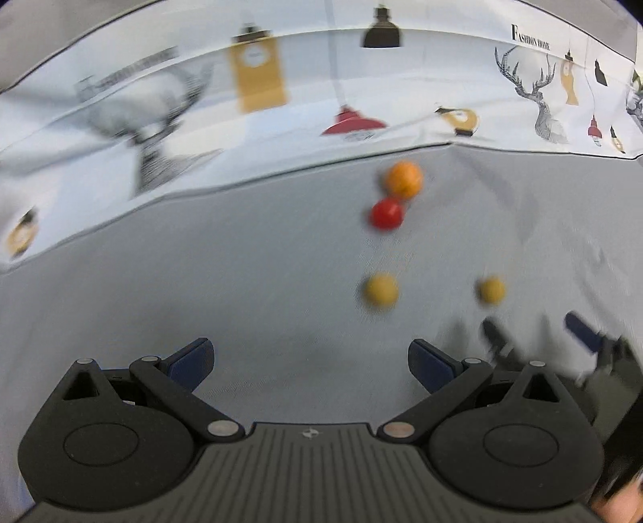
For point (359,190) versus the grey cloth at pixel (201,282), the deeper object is point (359,190).
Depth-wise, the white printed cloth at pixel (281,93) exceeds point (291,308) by 0.088 metres.
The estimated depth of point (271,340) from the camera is 0.224 metres.
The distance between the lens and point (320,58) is 0.299 metres.
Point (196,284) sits 0.242 metres from the camera.
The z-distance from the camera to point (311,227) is 0.266 metres.
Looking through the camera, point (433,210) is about 0.274 metres away.
